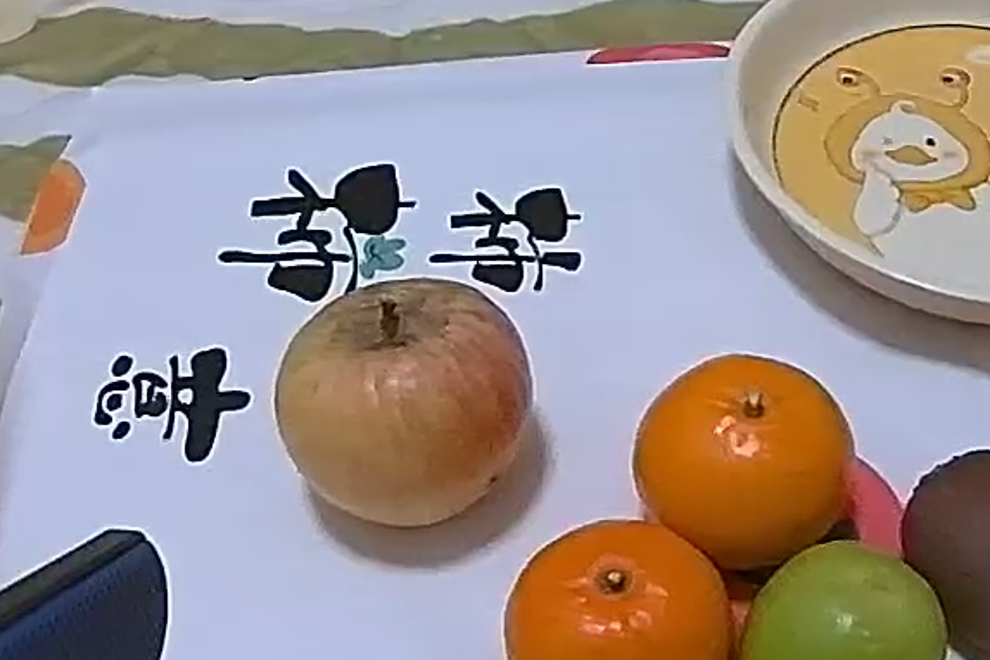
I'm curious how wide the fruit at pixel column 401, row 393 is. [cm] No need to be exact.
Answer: 7 cm
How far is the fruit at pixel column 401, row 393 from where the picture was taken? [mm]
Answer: 342 mm
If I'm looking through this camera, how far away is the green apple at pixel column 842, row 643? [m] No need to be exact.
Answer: 0.30 m
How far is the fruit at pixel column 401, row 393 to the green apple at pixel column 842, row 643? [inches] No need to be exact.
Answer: 5 in
